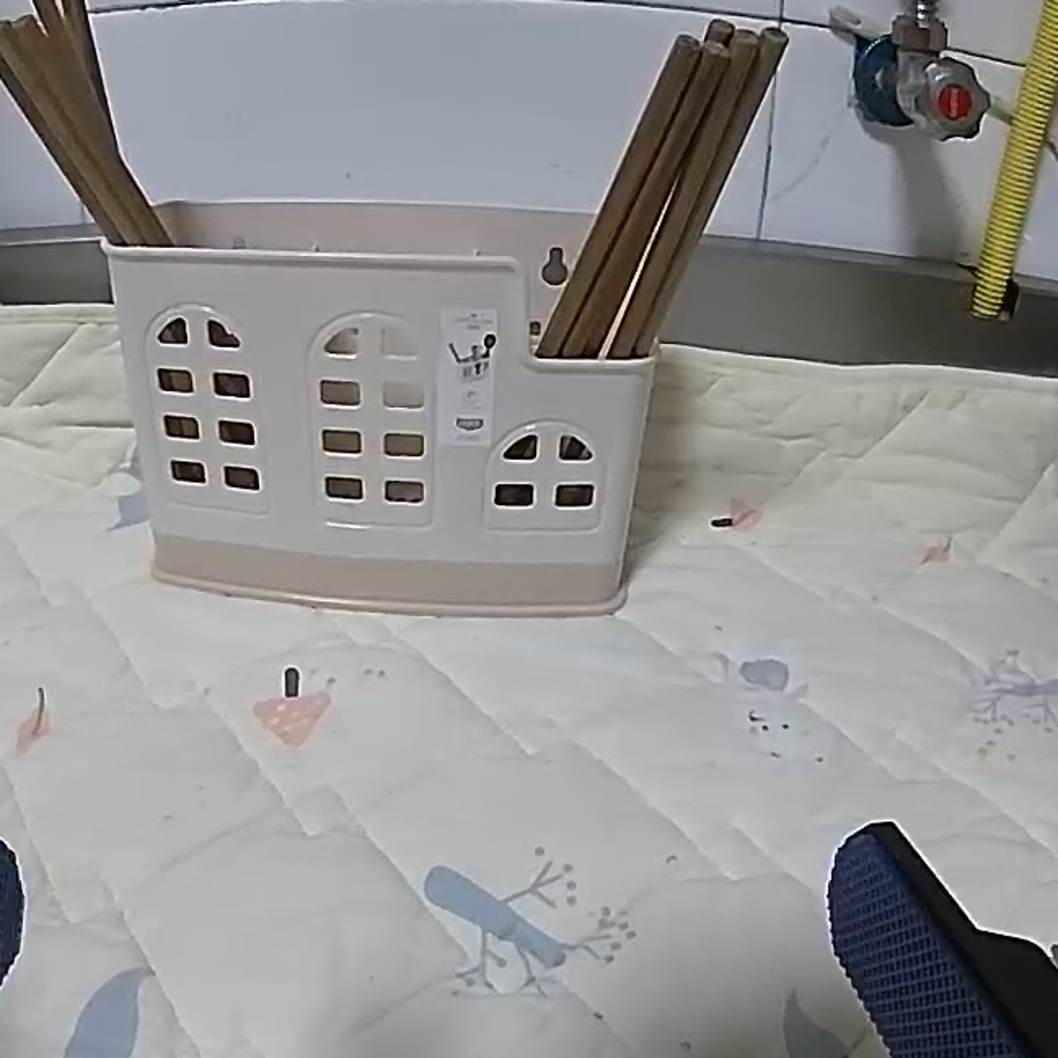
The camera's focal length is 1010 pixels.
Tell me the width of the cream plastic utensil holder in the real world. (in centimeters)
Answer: 18.8 centimetres or so.
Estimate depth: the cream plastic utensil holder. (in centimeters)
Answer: Maybe 34.6 centimetres.
